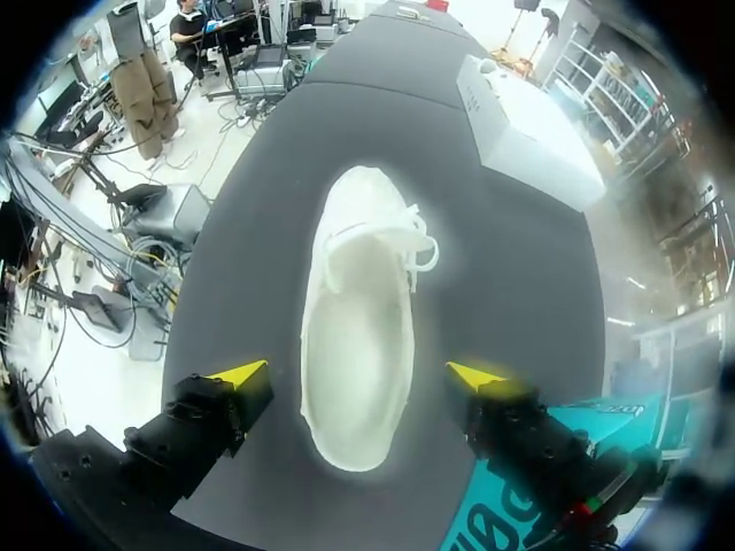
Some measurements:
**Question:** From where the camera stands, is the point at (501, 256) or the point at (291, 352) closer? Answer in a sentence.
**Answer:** The point at (291, 352) is the nearer one.

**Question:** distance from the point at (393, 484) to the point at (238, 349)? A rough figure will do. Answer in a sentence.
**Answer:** That's roughly 9 inches.

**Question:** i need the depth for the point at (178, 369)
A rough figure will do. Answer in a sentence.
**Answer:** It's roughly 9 inches from the lens.

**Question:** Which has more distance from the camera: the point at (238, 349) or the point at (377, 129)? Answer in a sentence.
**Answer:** The point at (377, 129) lies farther out.

